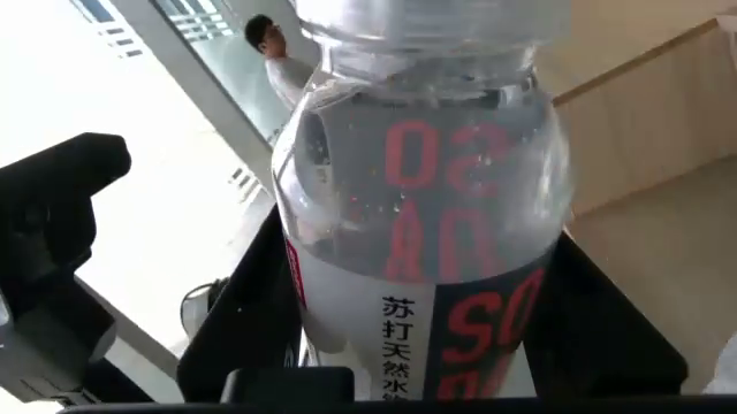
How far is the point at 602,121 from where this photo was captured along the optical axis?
0.68 metres

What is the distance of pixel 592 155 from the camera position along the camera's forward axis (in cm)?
71.7

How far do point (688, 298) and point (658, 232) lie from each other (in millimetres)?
147

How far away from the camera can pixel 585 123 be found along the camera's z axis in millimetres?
687

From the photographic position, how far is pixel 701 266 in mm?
556

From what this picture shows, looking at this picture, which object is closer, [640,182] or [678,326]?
[678,326]

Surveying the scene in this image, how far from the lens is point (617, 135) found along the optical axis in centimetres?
69.1

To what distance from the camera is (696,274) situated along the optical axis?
55.1cm

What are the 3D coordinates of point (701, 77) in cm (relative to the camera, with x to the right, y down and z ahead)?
(55.5, -21.3, 61.8)

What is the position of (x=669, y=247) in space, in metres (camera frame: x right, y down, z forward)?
(0.494, 0.069, 0.609)

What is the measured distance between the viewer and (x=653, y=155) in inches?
27.54

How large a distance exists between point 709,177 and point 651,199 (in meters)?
0.10

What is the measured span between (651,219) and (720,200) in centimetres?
9.8

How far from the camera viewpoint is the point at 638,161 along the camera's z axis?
0.71 meters

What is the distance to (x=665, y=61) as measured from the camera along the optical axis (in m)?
0.62

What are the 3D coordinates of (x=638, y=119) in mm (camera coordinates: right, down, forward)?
(488, -156, 670)

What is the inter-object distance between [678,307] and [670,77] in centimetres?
38.3

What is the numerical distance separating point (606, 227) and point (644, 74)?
0.28 metres

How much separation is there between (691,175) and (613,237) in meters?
0.19
